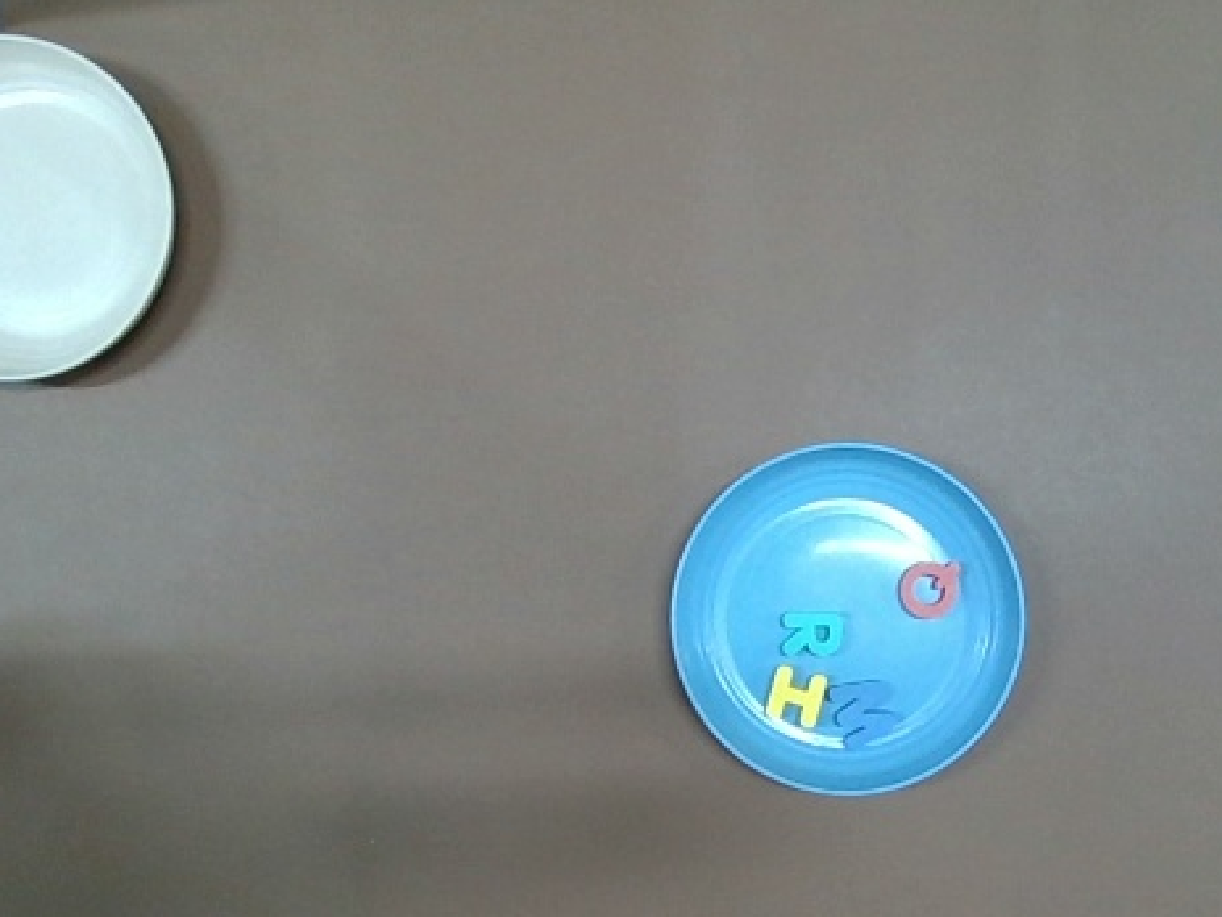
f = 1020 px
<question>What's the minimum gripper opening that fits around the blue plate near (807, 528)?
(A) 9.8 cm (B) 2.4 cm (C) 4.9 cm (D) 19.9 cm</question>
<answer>(D) 19.9 cm</answer>
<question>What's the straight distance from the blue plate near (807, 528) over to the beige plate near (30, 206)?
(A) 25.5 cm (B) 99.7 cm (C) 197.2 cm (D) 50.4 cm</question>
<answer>(D) 50.4 cm</answer>
